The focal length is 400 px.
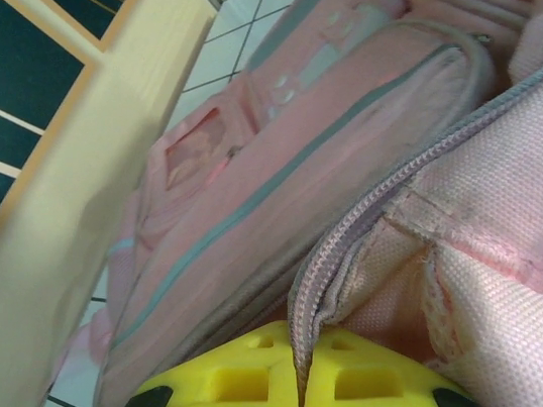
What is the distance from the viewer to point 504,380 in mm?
60

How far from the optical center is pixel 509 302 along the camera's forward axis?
2.56 inches

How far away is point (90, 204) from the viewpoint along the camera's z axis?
0.494m

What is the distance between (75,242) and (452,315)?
19.04 inches

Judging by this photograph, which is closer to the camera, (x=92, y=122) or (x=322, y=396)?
(x=322, y=396)

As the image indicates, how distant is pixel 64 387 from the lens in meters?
0.397

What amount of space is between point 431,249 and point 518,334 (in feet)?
0.068

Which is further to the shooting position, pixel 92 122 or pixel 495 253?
pixel 92 122

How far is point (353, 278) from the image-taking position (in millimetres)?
86

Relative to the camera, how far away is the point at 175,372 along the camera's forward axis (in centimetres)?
7.0

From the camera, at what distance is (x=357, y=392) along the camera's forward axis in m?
0.073

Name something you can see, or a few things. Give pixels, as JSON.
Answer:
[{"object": "backpack", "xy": [272, 189]}]

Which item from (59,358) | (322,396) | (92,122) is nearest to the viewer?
(322,396)

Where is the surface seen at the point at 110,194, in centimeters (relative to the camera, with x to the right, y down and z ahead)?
(-20.4, -1.2, 51.4)

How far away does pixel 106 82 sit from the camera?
0.527 metres

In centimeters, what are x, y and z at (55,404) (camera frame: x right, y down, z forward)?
(-20.9, 19.4, 39.2)

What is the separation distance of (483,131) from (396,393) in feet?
0.179

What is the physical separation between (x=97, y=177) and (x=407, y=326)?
490mm
